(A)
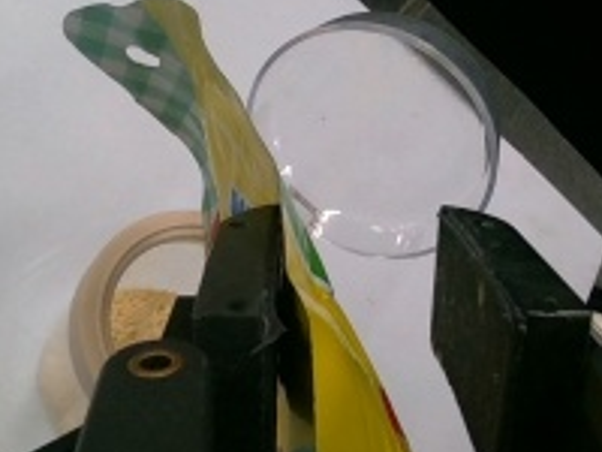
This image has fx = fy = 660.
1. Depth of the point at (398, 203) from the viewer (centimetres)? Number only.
21.4
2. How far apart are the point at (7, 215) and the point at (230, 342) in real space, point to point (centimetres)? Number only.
24.3
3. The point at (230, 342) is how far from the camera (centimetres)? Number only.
7.7
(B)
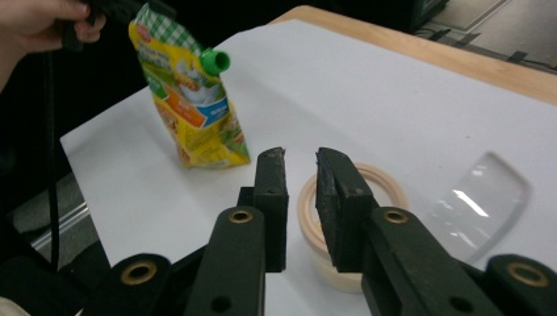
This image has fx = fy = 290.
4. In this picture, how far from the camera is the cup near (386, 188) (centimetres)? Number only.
21.5
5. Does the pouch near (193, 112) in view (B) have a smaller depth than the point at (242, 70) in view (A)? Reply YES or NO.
YES
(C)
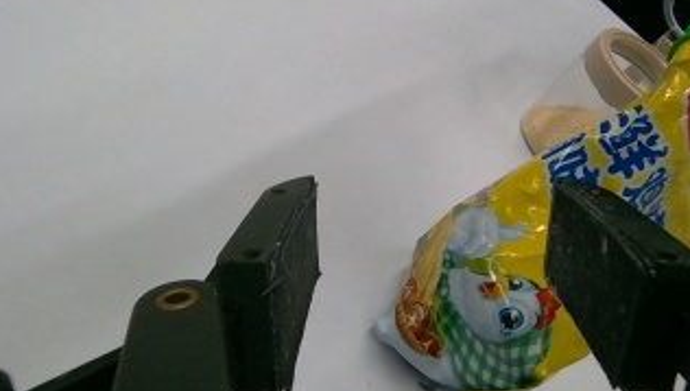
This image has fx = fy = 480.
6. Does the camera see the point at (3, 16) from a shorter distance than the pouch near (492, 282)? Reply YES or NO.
NO
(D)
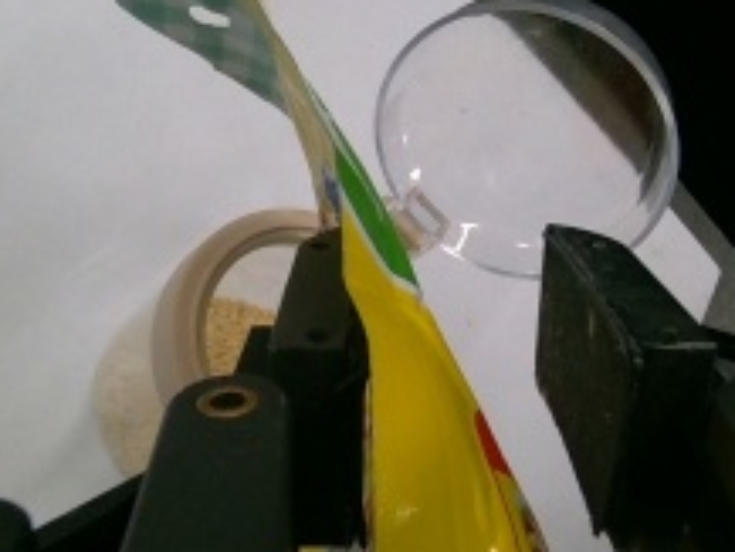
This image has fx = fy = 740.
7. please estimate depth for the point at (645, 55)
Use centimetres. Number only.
16.9
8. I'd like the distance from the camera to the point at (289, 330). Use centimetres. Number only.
8.7
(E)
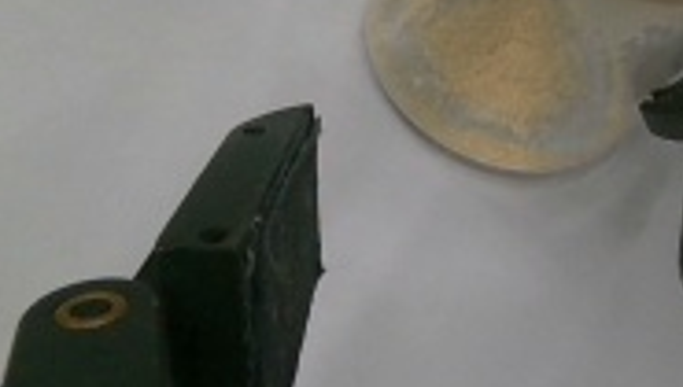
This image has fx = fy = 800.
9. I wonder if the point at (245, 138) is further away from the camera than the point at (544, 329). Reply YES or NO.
NO
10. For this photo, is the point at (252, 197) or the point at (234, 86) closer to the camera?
point at (252, 197)
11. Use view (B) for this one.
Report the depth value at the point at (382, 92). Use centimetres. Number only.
41.1
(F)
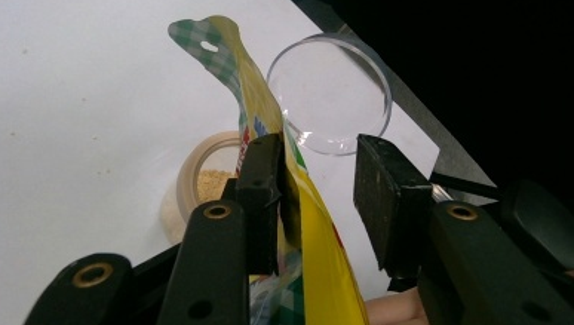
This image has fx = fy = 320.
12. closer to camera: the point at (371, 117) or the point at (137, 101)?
point at (371, 117)
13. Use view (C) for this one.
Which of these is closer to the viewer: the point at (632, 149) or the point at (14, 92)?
point at (632, 149)
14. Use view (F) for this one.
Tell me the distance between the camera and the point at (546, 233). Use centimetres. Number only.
35.7
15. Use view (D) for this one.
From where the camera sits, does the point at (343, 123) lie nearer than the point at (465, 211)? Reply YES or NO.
NO
